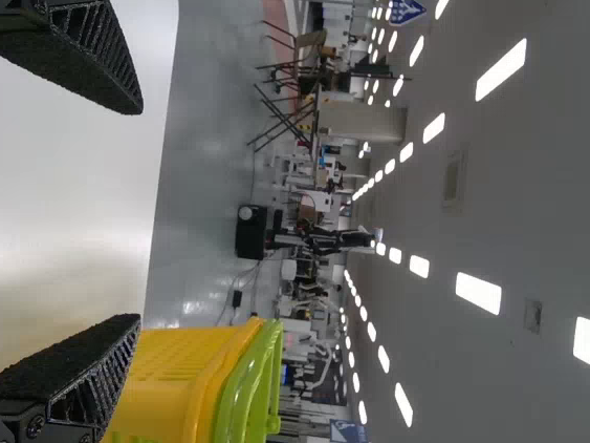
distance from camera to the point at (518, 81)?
approx. 3.95 meters
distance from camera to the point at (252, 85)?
approx. 4.62 meters
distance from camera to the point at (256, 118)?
approx. 5.02 meters
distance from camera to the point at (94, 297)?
approx. 0.48 meters
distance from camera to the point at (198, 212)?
approx. 3.21 meters
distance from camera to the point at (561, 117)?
approx. 3.17 meters
